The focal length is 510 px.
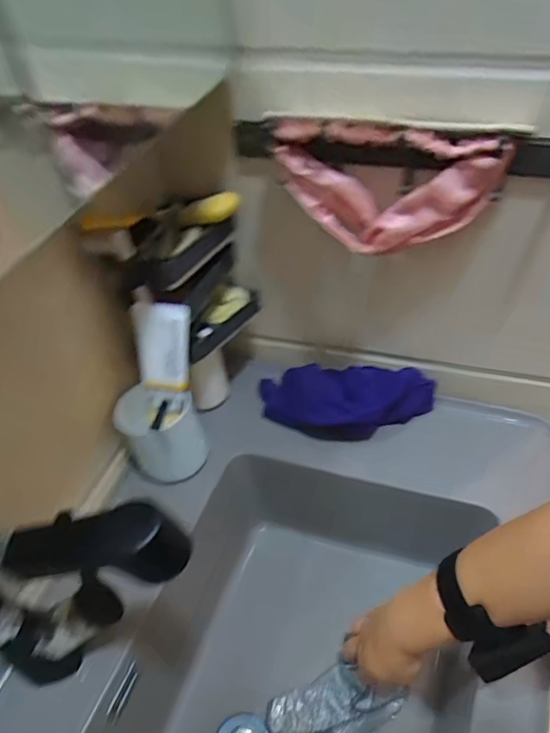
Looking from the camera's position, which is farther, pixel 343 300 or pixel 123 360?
pixel 343 300

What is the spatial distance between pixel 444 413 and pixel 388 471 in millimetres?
103

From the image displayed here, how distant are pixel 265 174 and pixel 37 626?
0.487 metres

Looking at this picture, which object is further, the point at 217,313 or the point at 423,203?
the point at 217,313

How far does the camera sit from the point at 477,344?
637 mm

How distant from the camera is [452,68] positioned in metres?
0.494

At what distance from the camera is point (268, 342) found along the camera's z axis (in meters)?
0.755

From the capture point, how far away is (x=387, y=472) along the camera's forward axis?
0.656 metres

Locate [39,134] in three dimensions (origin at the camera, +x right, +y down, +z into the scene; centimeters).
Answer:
(-23.1, -21.2, 63.1)

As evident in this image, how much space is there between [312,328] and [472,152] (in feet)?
0.946

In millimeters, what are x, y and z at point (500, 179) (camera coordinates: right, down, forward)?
(199, -149, 495)

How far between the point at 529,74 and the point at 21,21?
46.5 centimetres

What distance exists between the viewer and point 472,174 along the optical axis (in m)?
0.500

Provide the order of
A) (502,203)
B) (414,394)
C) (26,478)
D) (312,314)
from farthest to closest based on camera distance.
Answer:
1. (312,314)
2. (414,394)
3. (26,478)
4. (502,203)

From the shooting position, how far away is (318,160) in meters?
0.554

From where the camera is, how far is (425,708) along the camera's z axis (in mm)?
478

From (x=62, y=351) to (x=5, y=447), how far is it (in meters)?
0.115

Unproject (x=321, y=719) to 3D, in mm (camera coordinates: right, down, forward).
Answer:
(51, 394, 488)

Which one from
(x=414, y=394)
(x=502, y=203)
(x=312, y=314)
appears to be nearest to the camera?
(x=502, y=203)

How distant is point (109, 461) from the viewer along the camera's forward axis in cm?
60.7

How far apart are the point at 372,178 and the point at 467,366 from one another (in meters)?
0.245

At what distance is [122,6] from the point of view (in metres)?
0.579

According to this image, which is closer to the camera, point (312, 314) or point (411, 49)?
point (411, 49)
